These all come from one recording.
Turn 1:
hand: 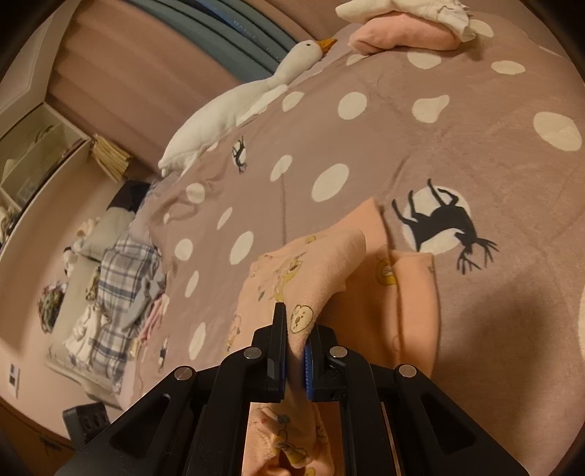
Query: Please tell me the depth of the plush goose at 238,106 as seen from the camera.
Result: About 63.4 cm.
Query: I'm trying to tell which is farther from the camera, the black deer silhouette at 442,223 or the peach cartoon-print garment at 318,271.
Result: The black deer silhouette.
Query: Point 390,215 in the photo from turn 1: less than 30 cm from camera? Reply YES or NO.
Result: YES.
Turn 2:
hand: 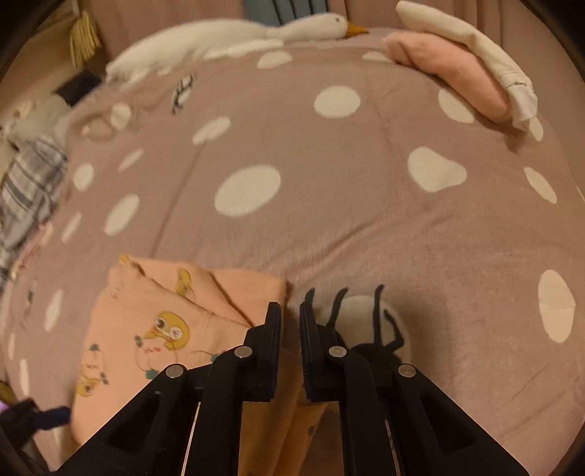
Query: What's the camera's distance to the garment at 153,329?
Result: About 12.6 cm.
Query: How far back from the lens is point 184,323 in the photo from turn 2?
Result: About 12.7 cm.
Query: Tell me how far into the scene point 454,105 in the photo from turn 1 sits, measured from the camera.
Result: About 19.1 cm.
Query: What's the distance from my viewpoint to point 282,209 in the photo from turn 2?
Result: About 18.9 cm.
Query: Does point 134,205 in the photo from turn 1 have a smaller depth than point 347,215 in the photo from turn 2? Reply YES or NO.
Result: NO.
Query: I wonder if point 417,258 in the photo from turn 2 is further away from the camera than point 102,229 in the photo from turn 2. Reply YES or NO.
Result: NO.
